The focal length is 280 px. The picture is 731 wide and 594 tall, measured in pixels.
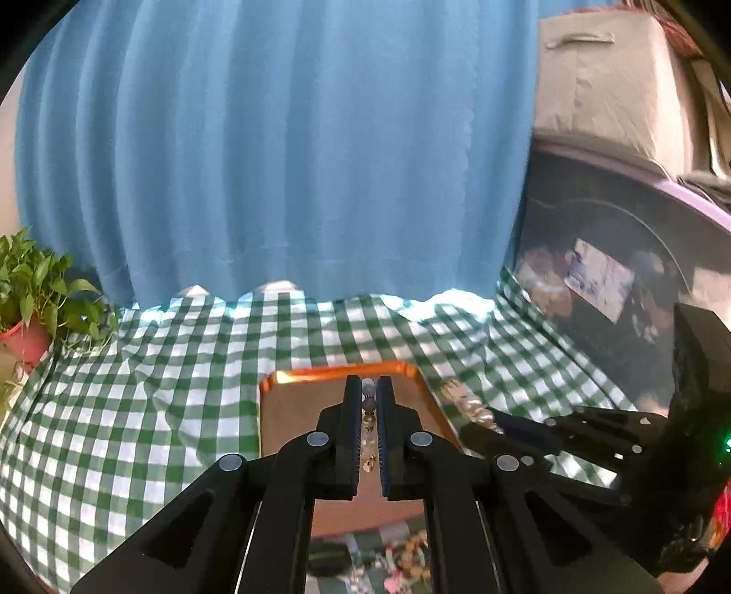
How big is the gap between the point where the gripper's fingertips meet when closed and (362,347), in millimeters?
378

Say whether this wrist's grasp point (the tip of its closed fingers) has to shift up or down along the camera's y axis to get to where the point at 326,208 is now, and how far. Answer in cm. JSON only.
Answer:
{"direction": "up", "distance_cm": 21.4}

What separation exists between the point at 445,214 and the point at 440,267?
0.121m

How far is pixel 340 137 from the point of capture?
412 mm

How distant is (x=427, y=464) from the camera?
69 millimetres

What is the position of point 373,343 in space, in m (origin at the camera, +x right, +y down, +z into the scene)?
(0.013, 0.064, 0.520)

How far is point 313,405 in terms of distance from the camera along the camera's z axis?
389mm

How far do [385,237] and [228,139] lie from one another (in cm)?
35.5

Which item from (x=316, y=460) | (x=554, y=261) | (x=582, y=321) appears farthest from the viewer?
(x=554, y=261)

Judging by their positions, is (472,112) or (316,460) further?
(472,112)

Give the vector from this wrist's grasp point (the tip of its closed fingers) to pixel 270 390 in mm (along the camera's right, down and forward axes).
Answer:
(-147, 90, 272)

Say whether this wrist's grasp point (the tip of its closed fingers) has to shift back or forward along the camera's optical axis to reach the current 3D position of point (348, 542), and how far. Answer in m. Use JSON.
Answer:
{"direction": "forward", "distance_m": 0.094}

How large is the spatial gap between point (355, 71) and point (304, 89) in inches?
3.67

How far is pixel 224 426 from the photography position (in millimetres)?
327

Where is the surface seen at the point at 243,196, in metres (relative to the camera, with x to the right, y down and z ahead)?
(-0.232, -0.213, 0.467)

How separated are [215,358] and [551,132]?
0.766 metres

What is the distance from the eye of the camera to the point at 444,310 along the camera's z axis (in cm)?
64.5

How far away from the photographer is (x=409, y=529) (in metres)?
0.242

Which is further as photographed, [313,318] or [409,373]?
[313,318]

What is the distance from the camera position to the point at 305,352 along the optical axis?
18.78 inches

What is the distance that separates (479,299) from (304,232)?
46.0 centimetres

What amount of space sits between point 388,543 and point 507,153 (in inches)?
27.00

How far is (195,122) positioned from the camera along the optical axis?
35.7cm

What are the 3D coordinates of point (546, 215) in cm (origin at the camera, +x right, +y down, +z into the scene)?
(42.4, -22.0, 53.7)

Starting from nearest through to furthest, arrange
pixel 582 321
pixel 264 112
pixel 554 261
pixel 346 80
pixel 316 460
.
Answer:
pixel 316 460, pixel 346 80, pixel 264 112, pixel 582 321, pixel 554 261

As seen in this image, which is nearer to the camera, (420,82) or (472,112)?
(420,82)

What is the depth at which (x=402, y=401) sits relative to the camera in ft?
1.356
